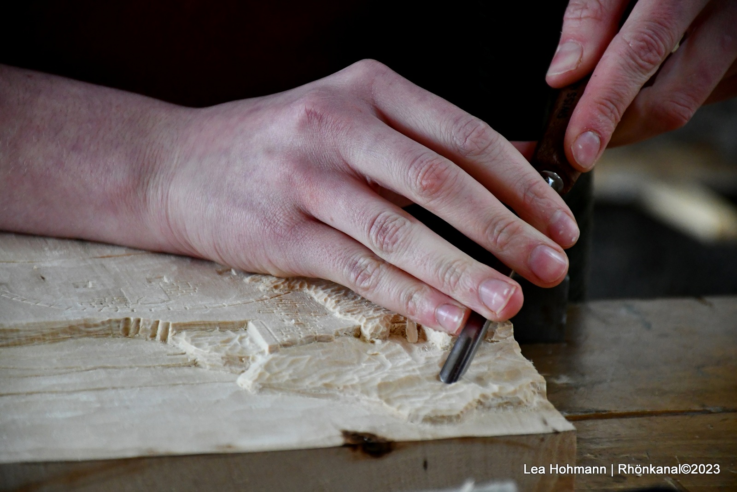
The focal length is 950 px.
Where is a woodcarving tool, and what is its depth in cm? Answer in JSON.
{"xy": [557, 180], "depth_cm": 35.2}
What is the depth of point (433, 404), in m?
0.288
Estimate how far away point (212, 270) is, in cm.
37.1
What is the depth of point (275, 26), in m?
0.445
